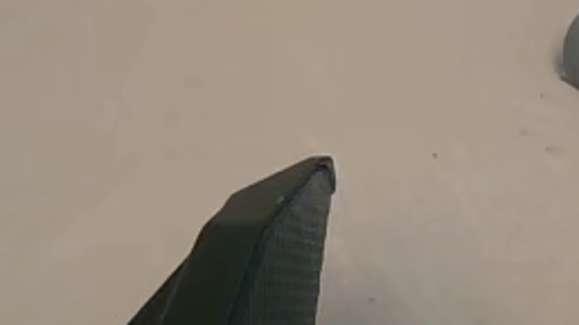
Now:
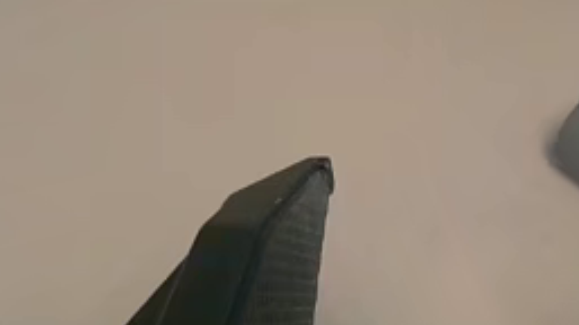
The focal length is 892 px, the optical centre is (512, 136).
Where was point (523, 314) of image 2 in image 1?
[525, 225]
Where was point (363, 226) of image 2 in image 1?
[359, 147]
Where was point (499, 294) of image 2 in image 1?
[499, 207]
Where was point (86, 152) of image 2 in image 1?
[82, 91]
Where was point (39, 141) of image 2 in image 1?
[37, 84]
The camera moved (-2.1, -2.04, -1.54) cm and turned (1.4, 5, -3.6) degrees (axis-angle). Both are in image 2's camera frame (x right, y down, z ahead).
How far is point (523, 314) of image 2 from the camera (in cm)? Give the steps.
Same point in image 1: (525, 225)
Lens distortion: small
With the camera's turn undone = (525, 225) rotated by (-1.4, -5, 3.6) degrees = (441, 246)
Disparity in x = 441 - 523 = -82 px
Pixels from centre = 441 - 512 = -71 px
Depth = (focal length × move right - pixels from centre × move ahead) / disparity = (892 × (-2.1) - (-71) × (-1.54)) / (-82) = (-1873.2 - 109.34) / (-82) = -1982.54 / (-82) = 24.2 cm
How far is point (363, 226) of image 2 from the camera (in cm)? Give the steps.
Same point in image 1: (359, 147)
Lens distortion: small
With the camera's turn undone = (359, 147) rotated by (-1.4, -5, 3.6) degrees = (276, 157)
Disparity in x = 276 - 363 = -87 px
Pixels from centre = 276 - 512 = -236 px
Depth = (focal length × move right - pixels from centre × move ahead) / disparity = (892 × (-2.1) - (-236) × (-1.54)) / (-87) = (-1873.2 - 363.44) / (-87) = -2236.64 / (-87) = 25.7 cm
